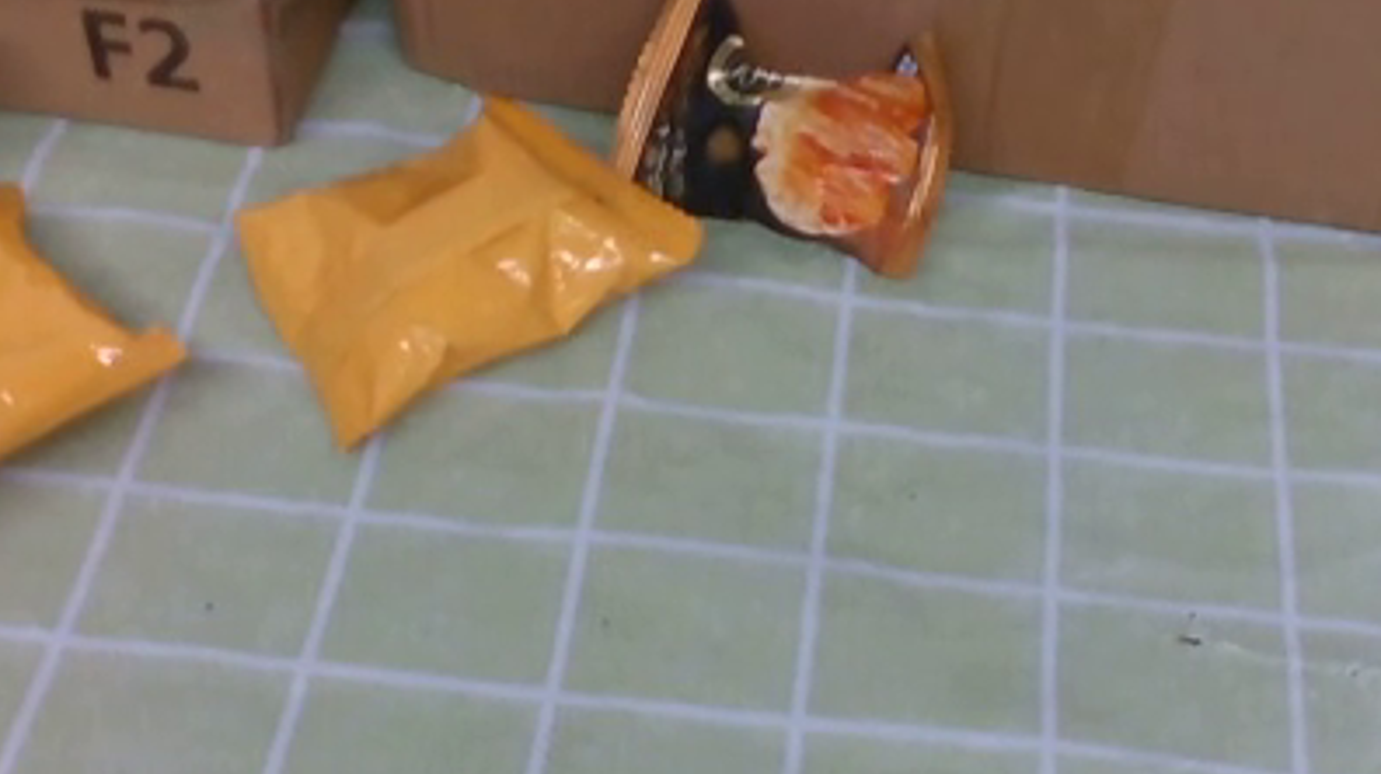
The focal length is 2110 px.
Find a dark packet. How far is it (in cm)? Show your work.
Pixel: (838, 162)
Opposite edges: (636, 68), (947, 170)
Size in pixels = √((947 − 636)² + (170 − 68)²) = 327 px
Physical size ≈ 7.4 cm
Depth = focal length × physical size ÷ size in pixels = 2110 × 7.4 ÷ 327 = 47.7 cm
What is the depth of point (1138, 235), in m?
0.50
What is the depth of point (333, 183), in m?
0.50
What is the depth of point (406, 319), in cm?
44.2
